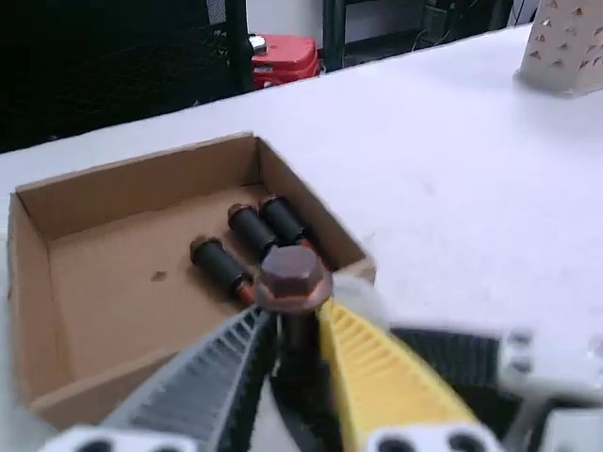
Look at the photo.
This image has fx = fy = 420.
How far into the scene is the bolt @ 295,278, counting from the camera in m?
about 0.106 m

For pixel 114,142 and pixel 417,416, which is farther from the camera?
pixel 114,142

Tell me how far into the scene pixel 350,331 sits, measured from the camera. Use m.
about 0.102 m

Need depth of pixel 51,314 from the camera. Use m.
about 0.242 m

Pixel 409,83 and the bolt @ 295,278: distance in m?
about 0.378 m

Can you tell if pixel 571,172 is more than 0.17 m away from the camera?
yep

